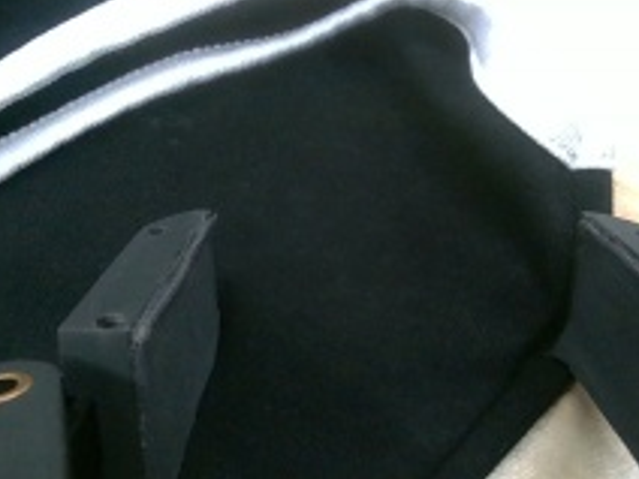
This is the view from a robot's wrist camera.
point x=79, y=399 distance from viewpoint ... 6.7 cm
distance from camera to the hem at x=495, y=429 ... 8.8 cm
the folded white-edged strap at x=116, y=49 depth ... 13.1 cm
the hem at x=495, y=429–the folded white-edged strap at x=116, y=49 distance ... 10.0 cm
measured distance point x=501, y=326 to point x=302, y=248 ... 3.3 cm
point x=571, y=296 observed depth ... 9.4 cm
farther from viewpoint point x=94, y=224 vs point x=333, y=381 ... Point x=94, y=224
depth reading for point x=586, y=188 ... 10.5 cm
